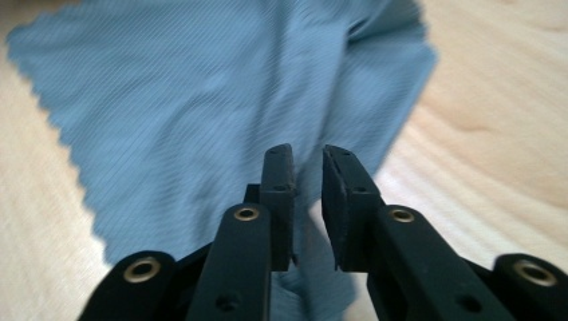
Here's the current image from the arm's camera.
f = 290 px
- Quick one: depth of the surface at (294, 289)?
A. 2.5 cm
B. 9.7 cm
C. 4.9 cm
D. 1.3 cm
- B
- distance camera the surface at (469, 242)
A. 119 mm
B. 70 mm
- A
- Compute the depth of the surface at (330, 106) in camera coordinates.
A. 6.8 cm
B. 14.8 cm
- B
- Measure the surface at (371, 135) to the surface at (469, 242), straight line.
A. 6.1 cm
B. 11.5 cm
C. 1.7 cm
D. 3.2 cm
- A
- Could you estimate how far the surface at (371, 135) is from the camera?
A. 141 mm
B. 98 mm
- A
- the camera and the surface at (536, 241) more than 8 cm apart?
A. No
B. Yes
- B
